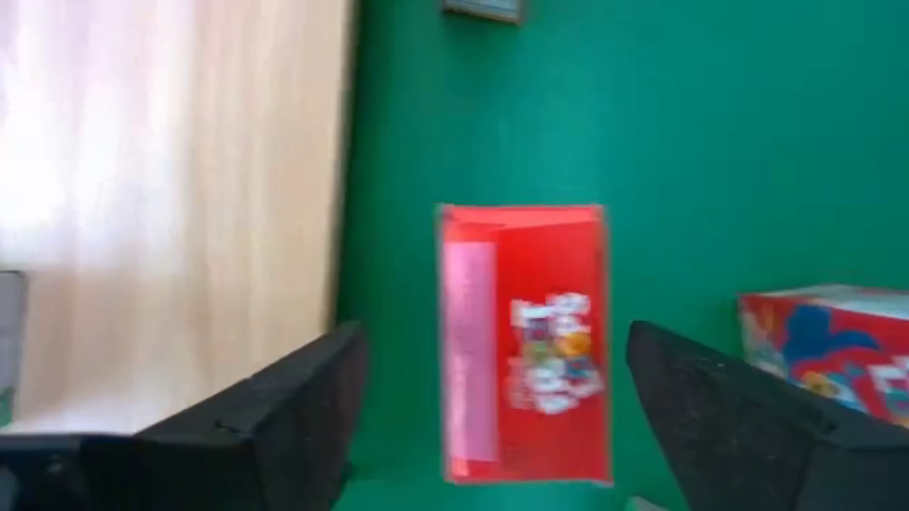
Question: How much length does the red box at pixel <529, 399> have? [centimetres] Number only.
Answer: 6.6

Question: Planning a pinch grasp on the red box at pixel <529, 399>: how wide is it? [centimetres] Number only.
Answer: 4.0

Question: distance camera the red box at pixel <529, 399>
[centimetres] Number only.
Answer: 11.0

